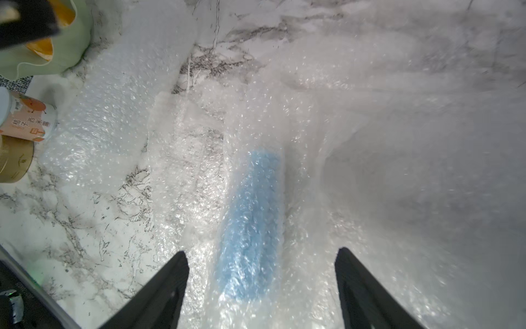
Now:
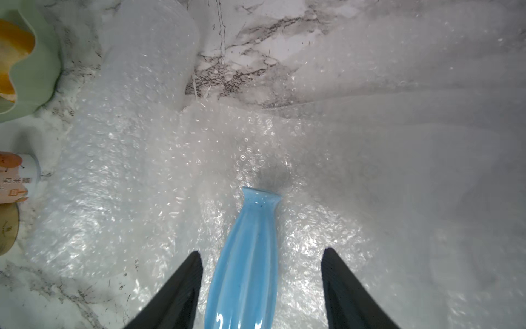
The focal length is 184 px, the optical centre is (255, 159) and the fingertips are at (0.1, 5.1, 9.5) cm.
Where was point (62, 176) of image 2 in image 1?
[75, 108]
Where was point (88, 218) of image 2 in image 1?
[88, 141]
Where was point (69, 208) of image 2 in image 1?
[76, 131]
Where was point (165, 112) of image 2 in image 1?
[159, 79]
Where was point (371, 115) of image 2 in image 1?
[313, 103]
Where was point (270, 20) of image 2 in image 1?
[253, 26]
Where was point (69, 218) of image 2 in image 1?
[75, 138]
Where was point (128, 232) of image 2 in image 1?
[115, 162]
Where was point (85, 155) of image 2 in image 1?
[95, 96]
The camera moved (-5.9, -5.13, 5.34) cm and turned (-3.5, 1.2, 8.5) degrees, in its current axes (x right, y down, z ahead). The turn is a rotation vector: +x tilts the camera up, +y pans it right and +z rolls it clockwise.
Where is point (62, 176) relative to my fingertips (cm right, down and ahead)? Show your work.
Same point in image 1: (75, 108)
Lens distortion: small, but non-square pixels can throw off triangulation
Depth ≈ 16.0 cm
Right of the camera = (x - centre x) × depth / focal length = (62 - 255) × 16.0 / 184 = -16.8 cm
Down from the camera = (y - centre y) × depth / focal length = (176 - 159) × 16.0 / 184 = 1.5 cm
From the fingertips = (right, down, depth) - fingertips = (-16.8, 1.5, 16.0) - (0.1, 5.1, 9.5) = (-16.9, -3.6, 6.5) cm
Would closing now pinch that exact spot? no
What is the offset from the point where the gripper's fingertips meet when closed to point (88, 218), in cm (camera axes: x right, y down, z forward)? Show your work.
Same point in image 1: (88, 141)
Lens distortion: small, but non-square pixels can throw off triangulation
Depth ≈ 15.7 cm
Right of the camera ≈ -14.3 cm
Down from the camera ≈ 4.7 cm
From the fingertips = (right, down, depth) - fingertips = (-14.3, 4.7, 15.7) - (0.1, 5.1, 9.5) = (-14.4, -0.4, 6.2) cm
Would closing now pinch that exact spot? no
